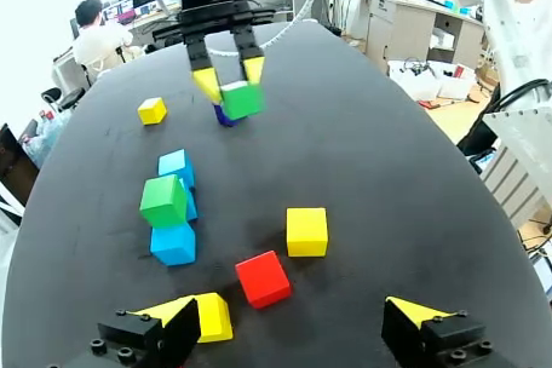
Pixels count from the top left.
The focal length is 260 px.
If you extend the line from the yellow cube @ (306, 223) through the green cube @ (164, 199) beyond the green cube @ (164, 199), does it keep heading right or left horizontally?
Left

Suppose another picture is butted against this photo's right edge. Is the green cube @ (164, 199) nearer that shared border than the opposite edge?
No

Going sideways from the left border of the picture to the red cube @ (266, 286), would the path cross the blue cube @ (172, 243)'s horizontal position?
Yes

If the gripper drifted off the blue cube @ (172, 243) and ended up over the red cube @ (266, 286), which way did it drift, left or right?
Right

